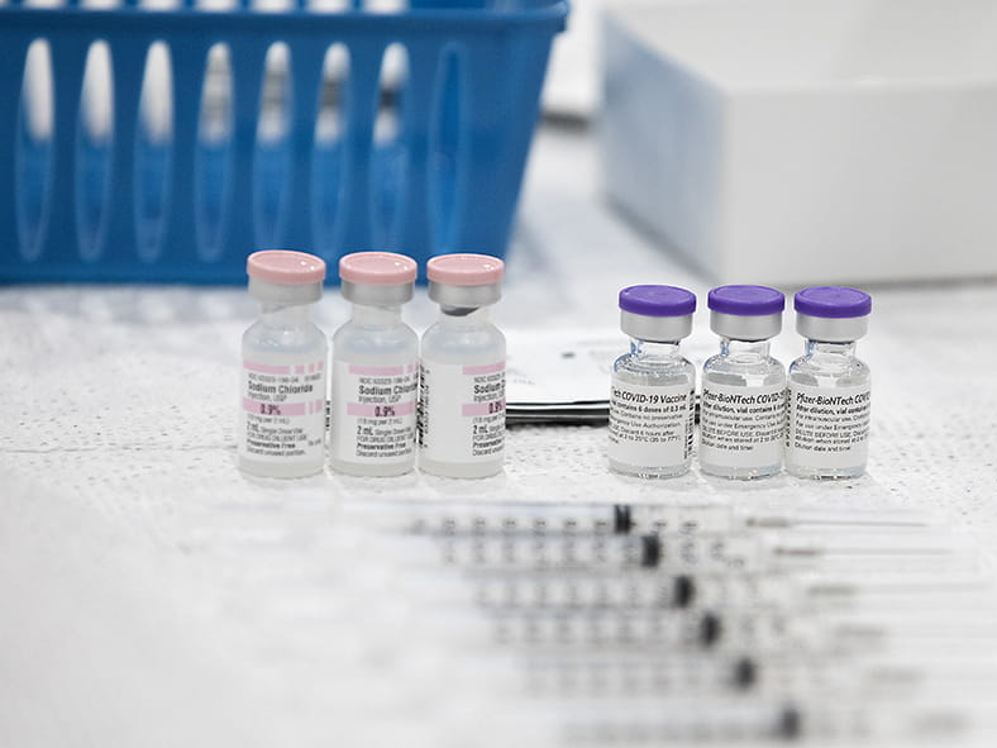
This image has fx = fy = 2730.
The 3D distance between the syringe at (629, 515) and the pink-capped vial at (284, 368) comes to seven centimetres.
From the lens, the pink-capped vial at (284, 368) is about fifty-one centimetres away.
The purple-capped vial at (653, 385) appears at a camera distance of fifty-three centimetres.
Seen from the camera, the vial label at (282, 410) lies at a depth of fifty-two centimetres.
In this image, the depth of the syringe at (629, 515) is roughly fifty centimetres.
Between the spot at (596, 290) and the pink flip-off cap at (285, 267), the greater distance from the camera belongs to the spot at (596, 290).
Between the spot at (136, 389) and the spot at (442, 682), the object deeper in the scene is the spot at (136, 389).
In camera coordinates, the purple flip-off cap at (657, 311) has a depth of fifty-two centimetres.
